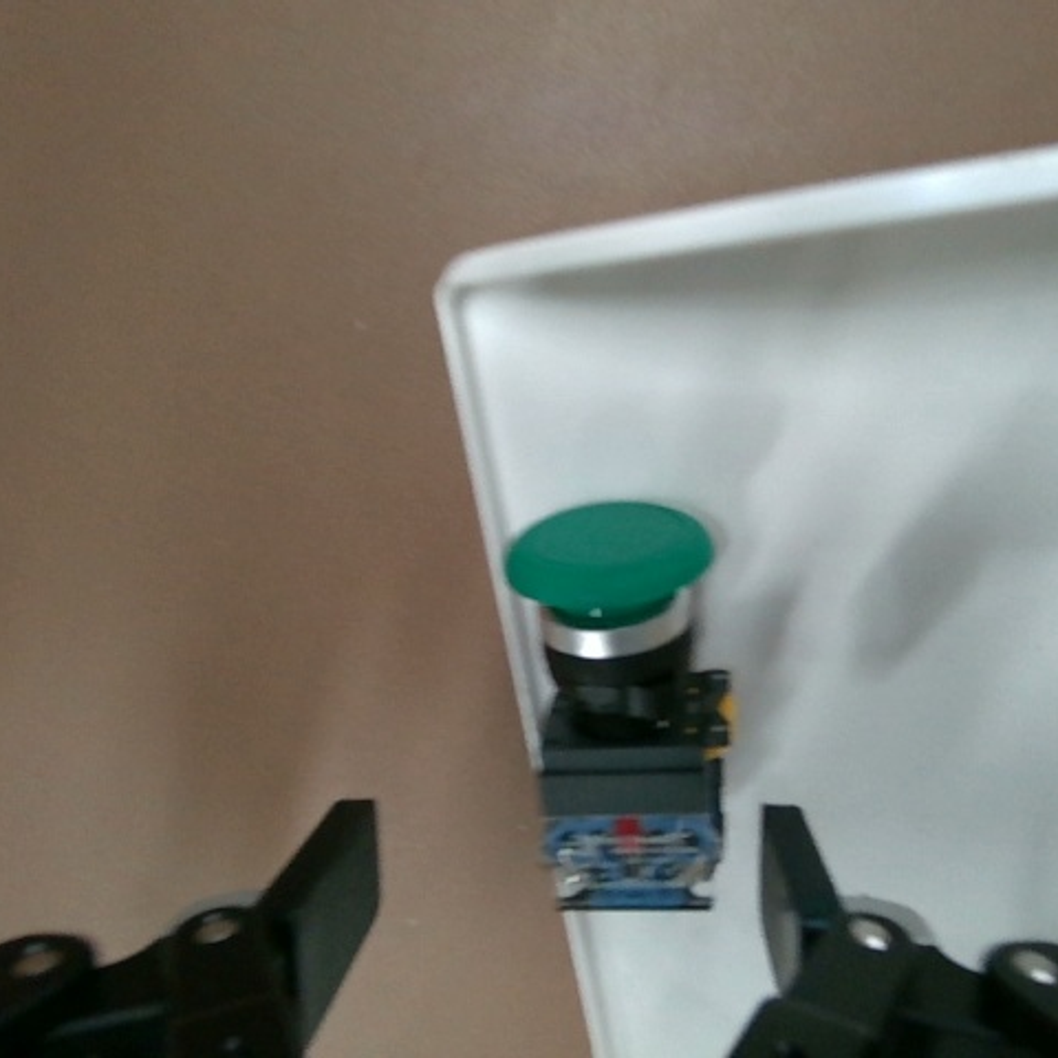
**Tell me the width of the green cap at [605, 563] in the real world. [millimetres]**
around 40 mm

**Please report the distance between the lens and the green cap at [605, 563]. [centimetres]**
around 16.8 cm

